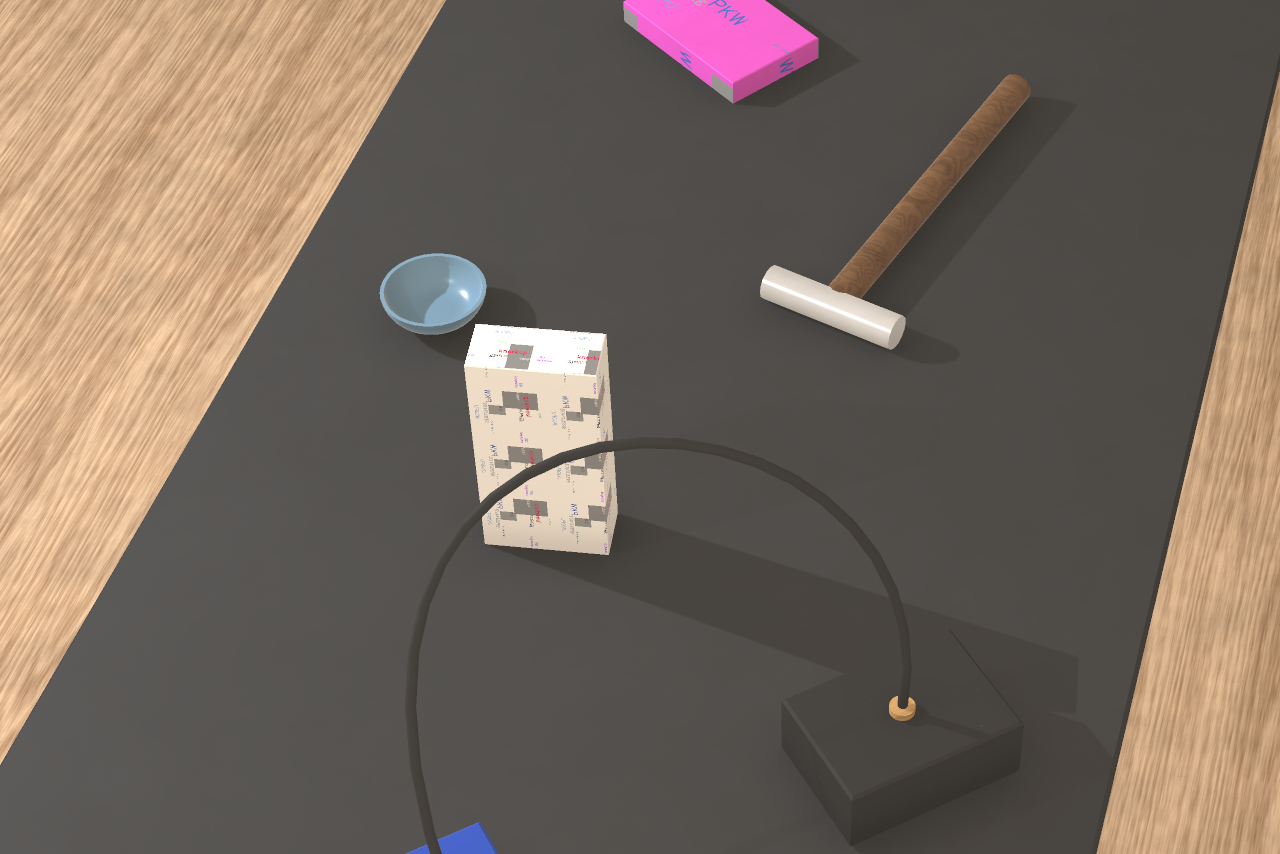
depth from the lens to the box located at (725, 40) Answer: About 7.4 feet.
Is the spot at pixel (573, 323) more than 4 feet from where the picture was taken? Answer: Yes.
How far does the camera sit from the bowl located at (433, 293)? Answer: About 6.8 feet.
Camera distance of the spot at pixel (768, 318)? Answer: About 6.7 feet.
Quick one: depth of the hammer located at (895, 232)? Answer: About 6.8 feet.
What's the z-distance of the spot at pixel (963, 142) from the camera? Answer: About 7.0 feet.
